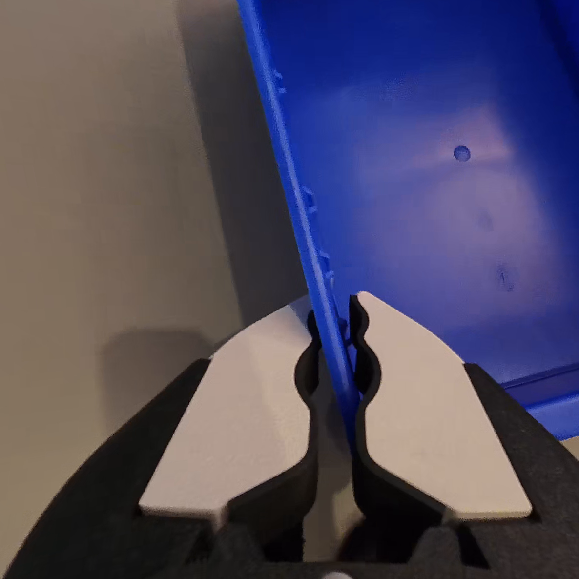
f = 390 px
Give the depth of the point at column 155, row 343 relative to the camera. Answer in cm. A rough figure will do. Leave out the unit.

20

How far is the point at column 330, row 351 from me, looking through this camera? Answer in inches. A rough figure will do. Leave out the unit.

4

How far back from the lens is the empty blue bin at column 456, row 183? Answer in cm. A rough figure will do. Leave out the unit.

21

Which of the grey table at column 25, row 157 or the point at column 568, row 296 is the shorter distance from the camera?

point at column 568, row 296

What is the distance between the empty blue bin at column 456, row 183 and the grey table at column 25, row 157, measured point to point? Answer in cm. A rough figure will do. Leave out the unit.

23

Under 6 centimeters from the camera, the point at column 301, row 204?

no

